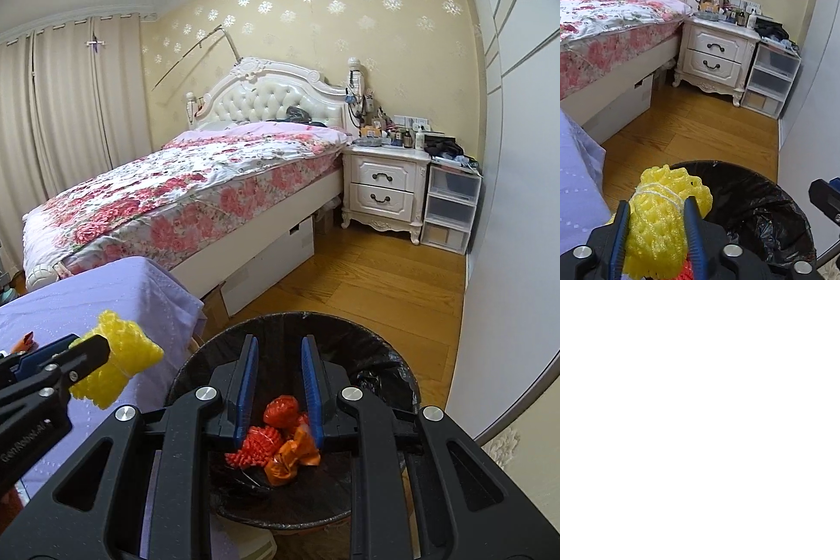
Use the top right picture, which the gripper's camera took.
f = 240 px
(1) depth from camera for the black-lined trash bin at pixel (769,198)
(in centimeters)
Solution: 37.6 centimeters.
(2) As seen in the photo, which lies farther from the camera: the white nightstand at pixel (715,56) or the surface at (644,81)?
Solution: The white nightstand at pixel (715,56).
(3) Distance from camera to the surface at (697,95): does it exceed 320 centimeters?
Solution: No.
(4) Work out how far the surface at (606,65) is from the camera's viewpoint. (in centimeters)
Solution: 86.8 centimeters.
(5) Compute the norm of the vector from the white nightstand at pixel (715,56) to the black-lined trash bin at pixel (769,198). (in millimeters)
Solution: 1388 millimeters.
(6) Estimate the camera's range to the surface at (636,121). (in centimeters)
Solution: 134.8 centimeters.
